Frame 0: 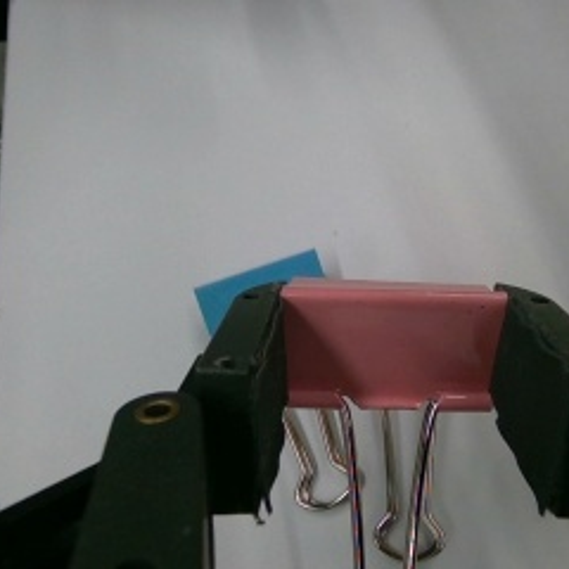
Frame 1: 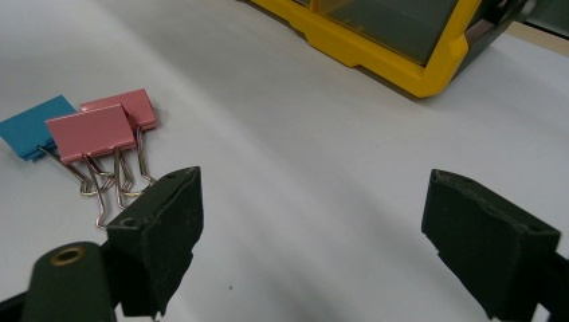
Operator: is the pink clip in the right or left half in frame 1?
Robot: left
